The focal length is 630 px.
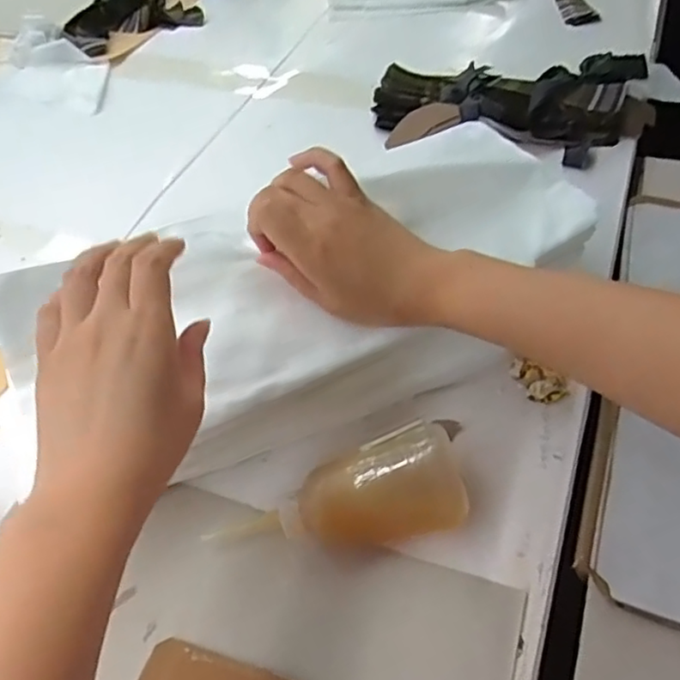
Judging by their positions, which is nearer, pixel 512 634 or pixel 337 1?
pixel 512 634

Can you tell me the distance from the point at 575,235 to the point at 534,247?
3.4 cm

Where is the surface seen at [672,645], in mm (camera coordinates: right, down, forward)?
(200, 184, 380)

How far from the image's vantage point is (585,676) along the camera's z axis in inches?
15.05

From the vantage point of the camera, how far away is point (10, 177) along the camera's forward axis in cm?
72.2

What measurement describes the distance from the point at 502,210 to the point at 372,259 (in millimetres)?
146

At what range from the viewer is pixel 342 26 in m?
0.887

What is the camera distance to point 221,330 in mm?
434

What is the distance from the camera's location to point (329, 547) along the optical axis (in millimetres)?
412

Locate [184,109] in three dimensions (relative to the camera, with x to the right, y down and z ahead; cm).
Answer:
(-19.8, -29.4, 80.3)

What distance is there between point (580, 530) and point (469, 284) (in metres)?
0.189

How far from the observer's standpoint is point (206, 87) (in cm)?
83.7

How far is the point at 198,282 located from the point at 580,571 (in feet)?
1.068

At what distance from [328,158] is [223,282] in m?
0.114

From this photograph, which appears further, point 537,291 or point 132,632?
point 132,632

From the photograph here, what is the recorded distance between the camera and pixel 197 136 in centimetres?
77.5

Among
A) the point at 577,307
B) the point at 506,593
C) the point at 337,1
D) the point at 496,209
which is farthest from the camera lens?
the point at 337,1

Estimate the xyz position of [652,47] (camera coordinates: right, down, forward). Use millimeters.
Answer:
(374, -349, 754)

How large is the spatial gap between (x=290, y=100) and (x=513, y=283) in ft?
1.592

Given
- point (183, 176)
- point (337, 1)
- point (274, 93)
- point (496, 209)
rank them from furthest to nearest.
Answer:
point (337, 1) > point (274, 93) > point (183, 176) > point (496, 209)

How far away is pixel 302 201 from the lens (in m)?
0.409

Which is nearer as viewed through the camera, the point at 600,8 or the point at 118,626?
the point at 118,626

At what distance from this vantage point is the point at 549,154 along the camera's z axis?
25.37 inches
